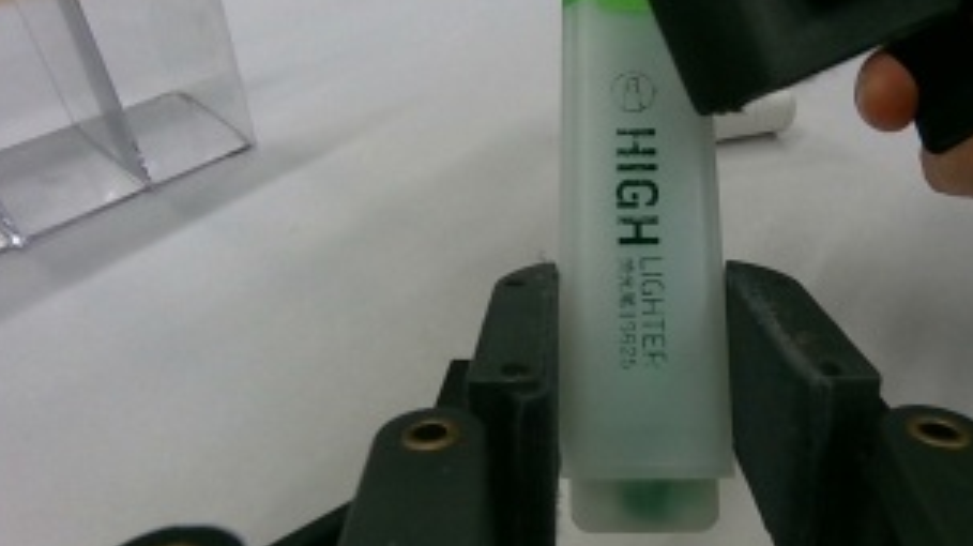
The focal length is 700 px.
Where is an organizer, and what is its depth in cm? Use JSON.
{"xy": [75, 88], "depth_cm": 20.6}
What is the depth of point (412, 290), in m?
0.220
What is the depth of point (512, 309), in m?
0.087
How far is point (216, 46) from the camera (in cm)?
23.5
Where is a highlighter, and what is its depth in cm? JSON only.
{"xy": [643, 300], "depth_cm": 8.7}
